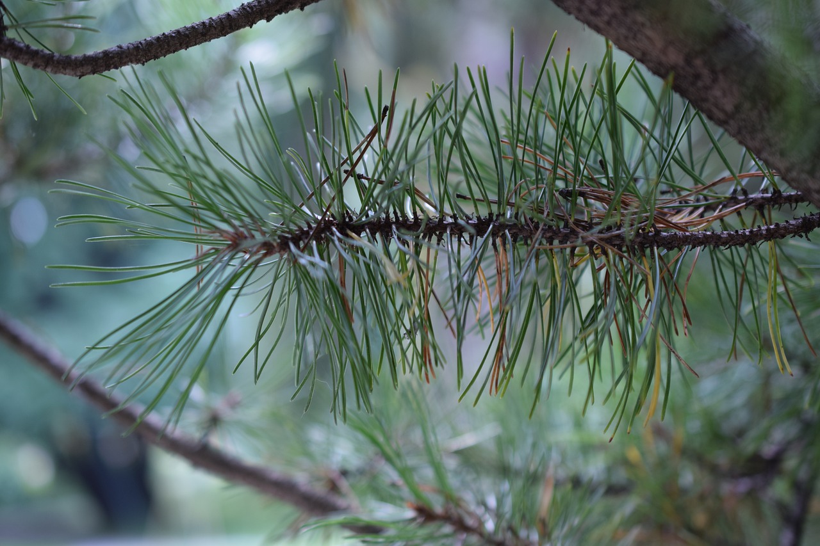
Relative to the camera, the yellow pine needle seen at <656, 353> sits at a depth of 0.336 metres.
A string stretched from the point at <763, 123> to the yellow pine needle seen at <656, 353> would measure 0.107 metres.
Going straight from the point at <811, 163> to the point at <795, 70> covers 0.029 metres.
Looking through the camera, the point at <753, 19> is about 0.260 metres away.
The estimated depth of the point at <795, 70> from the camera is 0.261 metres.
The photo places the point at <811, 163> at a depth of 0.265 metres.
